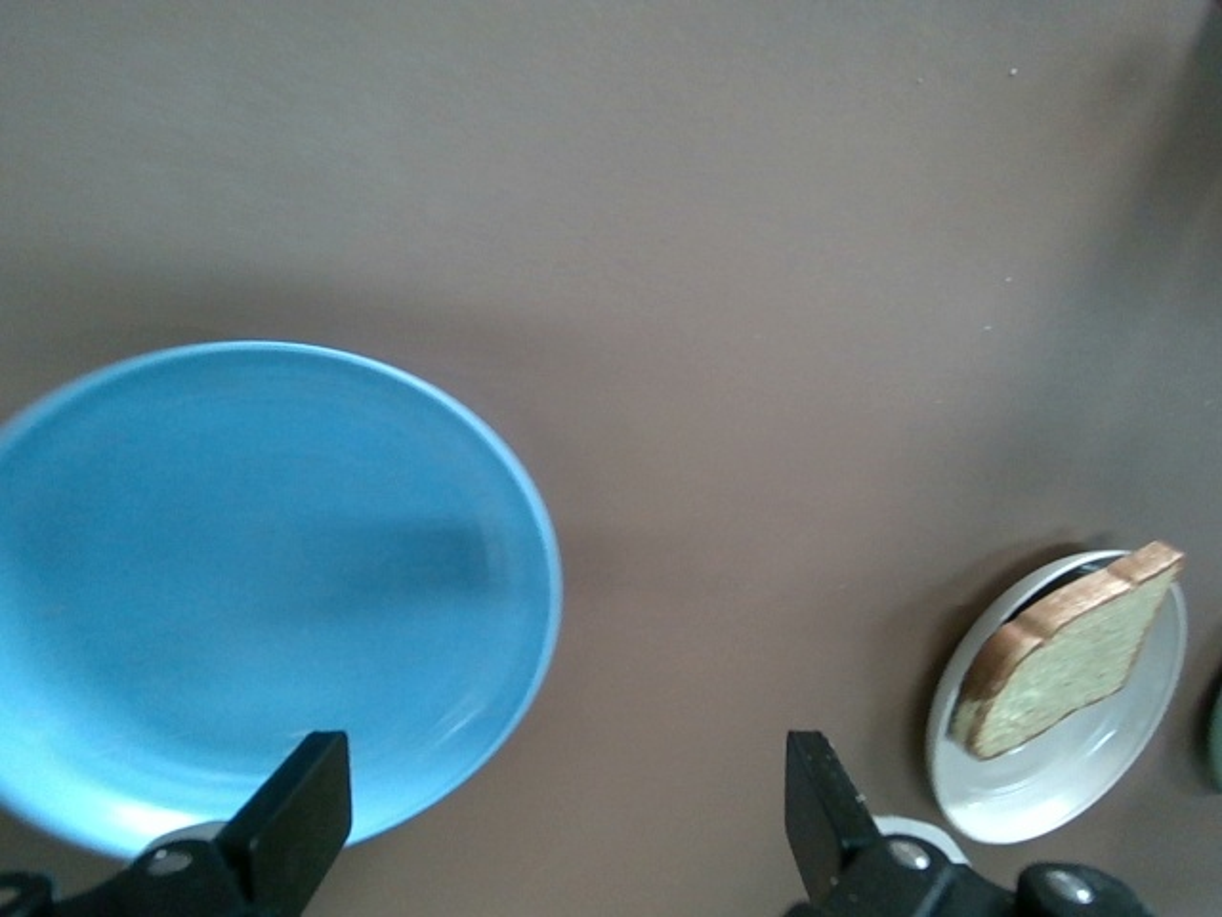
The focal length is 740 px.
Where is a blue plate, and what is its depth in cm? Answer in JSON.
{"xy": [270, 543], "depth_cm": 26.5}
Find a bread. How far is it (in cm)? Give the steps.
Position in the image: (1062, 658)
Edges: (954, 715), (1164, 597)
Size in pixels = √((1164 − 954)² + (715 − 597)²) = 241 px
Actual size ≈ 13.4 cm
Distance = focal length × actual size / size in pixels = 740 × 13.4 / 241 = 41.1 cm
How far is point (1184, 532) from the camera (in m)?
0.472
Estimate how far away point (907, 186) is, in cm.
32.6
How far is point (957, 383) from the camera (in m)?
0.368
